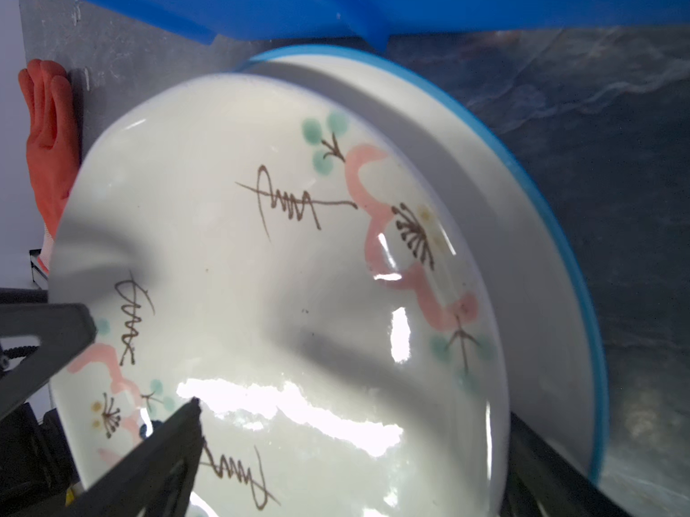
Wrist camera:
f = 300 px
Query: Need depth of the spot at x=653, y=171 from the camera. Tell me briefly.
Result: Measured from the camera, the spot at x=653, y=171 is 86 mm away.
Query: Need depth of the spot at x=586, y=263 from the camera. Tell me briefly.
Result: Measured from the camera, the spot at x=586, y=263 is 98 mm away.
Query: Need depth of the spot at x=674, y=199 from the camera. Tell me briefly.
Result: Measured from the camera, the spot at x=674, y=199 is 85 mm away.
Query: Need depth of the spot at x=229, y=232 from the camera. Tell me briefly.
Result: Measured from the camera, the spot at x=229, y=232 is 123 mm away.
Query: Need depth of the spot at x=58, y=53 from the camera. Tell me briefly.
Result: Measured from the camera, the spot at x=58, y=53 is 283 mm away.
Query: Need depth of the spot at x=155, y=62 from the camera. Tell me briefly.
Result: Measured from the camera, the spot at x=155, y=62 is 201 mm away.
